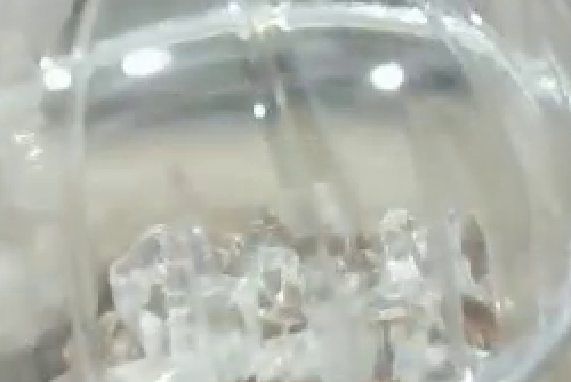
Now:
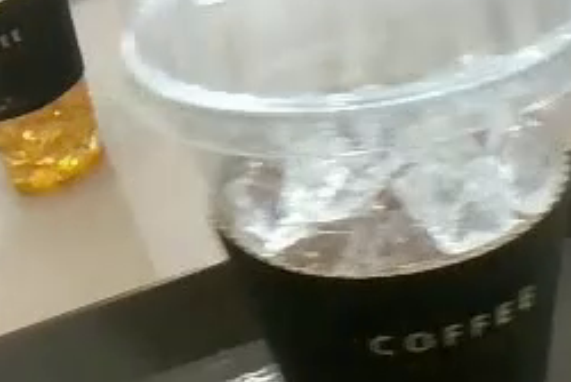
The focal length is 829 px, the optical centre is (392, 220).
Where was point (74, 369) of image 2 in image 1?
out of view
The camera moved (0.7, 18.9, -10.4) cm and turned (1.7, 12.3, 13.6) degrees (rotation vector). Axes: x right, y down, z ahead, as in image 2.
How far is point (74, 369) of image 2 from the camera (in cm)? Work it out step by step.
Match in image 1: out of view, so can't triangulate
Depth by eye ≈ 28.3 cm
